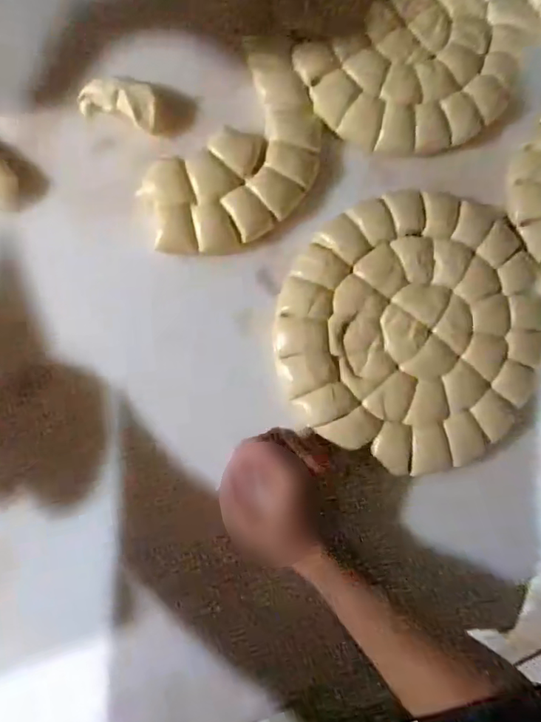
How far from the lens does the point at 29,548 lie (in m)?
0.491

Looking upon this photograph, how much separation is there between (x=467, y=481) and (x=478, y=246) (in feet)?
0.779

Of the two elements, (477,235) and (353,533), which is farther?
(477,235)

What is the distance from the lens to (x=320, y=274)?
520 mm

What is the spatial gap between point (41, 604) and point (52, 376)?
0.674 feet

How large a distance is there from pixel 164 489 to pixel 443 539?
281 millimetres

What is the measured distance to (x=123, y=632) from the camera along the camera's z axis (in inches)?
19.57

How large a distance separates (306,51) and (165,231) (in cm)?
23.1

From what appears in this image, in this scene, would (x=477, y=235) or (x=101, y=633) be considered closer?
(x=101, y=633)

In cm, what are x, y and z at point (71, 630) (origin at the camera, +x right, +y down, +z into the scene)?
(-17.9, 24.3, 48.9)

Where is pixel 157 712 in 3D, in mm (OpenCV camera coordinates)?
(-103, 319, 492)

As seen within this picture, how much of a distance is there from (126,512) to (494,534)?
363mm

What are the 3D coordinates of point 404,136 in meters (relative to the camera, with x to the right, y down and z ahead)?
(0.138, -0.232, 0.550)

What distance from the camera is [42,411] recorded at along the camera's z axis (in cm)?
50.0

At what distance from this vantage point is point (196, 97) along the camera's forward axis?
0.534 meters

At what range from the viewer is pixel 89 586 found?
0.497 m

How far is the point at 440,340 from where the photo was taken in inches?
20.62

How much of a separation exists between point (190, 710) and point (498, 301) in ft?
1.603

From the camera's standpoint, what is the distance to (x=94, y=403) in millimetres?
505

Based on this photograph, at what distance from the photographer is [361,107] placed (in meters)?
0.541
